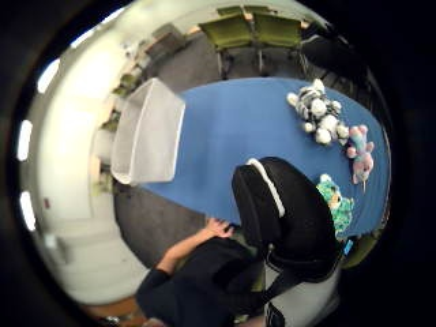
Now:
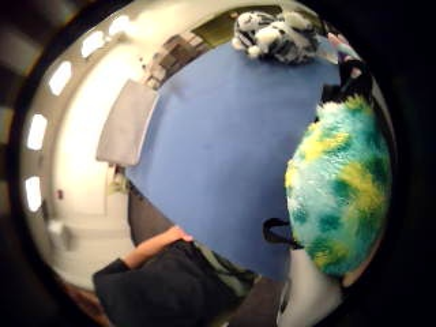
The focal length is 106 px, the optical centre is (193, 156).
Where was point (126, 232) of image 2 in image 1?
[115, 232]
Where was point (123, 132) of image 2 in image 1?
[159, 149]
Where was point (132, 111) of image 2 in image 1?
[165, 124]
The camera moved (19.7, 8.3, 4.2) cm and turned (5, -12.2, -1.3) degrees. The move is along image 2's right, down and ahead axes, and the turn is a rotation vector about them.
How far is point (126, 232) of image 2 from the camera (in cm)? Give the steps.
Same point in image 1: (115, 232)
Lens distortion: too large to triangulate
Estimated depth ≈ 249.3 cm
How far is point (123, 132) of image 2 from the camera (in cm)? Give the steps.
Same point in image 1: (159, 149)
Lens distortion: too large to triangulate
Estimated depth ≈ 30.5 cm
